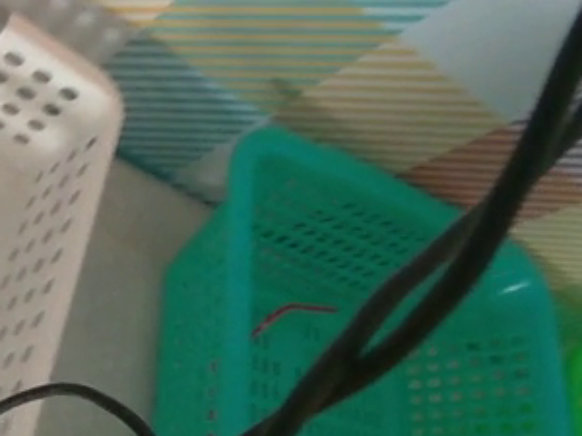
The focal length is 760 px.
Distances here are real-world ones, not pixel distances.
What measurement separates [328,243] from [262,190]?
7.2cm

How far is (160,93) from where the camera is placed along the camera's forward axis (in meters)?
0.413

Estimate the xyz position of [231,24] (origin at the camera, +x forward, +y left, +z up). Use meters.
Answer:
(0.366, 0.029, 0.093)

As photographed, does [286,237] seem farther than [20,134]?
Yes

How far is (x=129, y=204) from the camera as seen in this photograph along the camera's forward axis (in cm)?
43.3

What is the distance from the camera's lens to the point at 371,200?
0.425 m

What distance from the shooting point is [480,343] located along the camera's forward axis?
519mm

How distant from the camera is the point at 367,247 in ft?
1.533

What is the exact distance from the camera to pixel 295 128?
0.431 metres

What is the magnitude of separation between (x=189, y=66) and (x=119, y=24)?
4.4cm

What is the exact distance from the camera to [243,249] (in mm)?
340

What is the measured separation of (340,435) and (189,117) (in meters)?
0.220

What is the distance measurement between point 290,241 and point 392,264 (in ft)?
0.243

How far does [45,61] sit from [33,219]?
7.6cm

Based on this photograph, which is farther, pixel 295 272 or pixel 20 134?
pixel 295 272

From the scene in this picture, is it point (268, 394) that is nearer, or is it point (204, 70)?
point (204, 70)

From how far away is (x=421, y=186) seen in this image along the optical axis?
470 millimetres

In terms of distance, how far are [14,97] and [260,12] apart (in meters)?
0.122

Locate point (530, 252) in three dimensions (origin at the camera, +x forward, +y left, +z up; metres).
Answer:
(0.528, -0.153, -0.023)

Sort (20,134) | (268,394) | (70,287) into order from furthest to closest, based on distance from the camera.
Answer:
(268,394), (20,134), (70,287)

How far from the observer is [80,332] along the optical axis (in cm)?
38.3

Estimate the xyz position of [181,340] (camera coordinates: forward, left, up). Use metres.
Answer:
(0.384, 0.056, -0.062)

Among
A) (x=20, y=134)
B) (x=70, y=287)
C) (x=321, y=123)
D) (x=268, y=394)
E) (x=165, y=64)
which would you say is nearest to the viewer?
(x=70, y=287)
